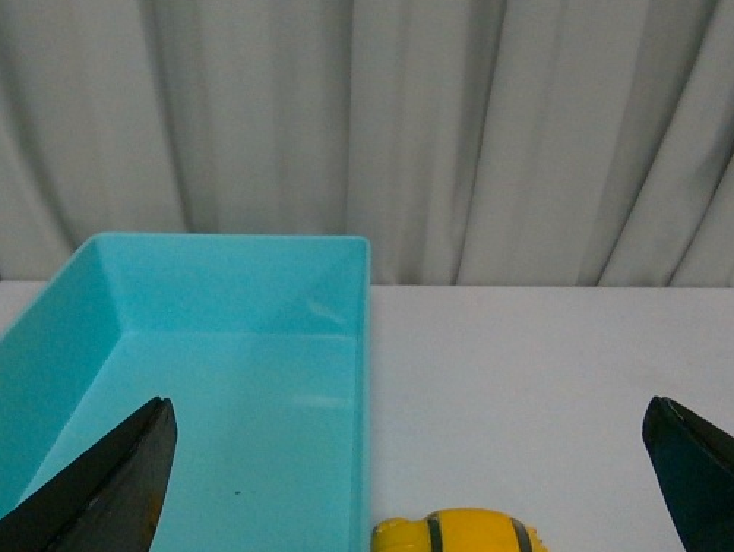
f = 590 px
nearest to cam (the surface at column 225, row 423|the surface at column 692, row 129): surface at column 225, row 423
d_depth(the surface at column 443, row 158, the surface at column 341, row 495) (m): 0.148
camera depth of the turquoise bin located at column 233, row 360 (m): 0.519
estimated 3D distance, the surface at column 225, row 423 to the turquoise bin located at column 233, row 360 (m): 0.078
